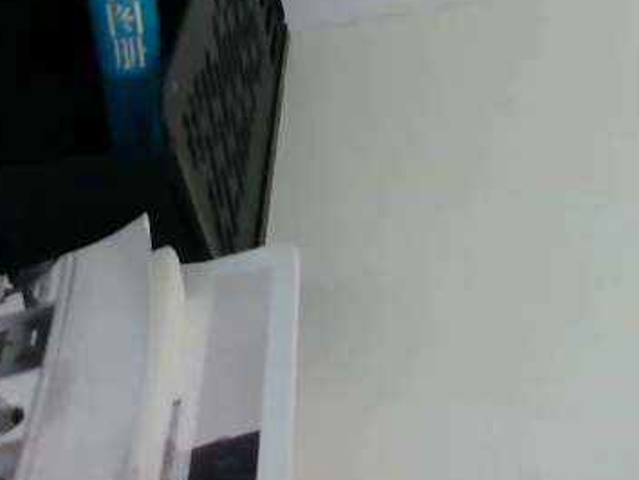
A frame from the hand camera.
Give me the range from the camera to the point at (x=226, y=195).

40.5 centimeters

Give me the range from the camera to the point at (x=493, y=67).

52.2 centimeters

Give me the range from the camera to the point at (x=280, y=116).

52.7 centimeters

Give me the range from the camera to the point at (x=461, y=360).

37.0 centimeters

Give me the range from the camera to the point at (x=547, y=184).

43.9 centimeters

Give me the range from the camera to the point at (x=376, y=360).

37.9 centimeters

